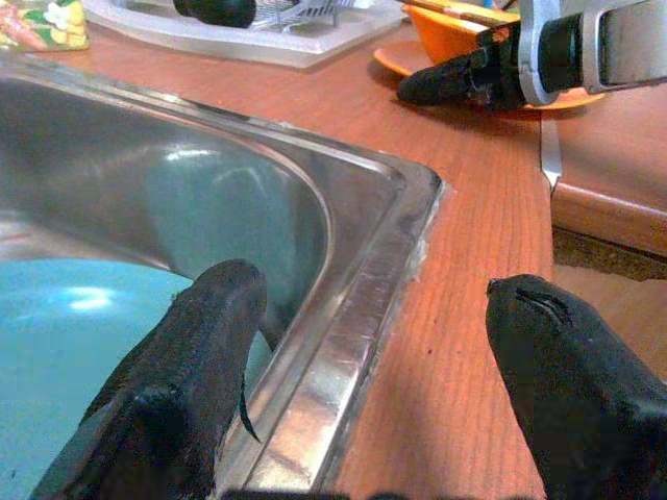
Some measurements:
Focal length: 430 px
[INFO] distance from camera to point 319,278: 17.8 centimeters
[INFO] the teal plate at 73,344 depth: 26.8 centimeters
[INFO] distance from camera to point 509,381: 9.1 centimeters
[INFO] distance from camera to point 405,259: 18.9 centimeters
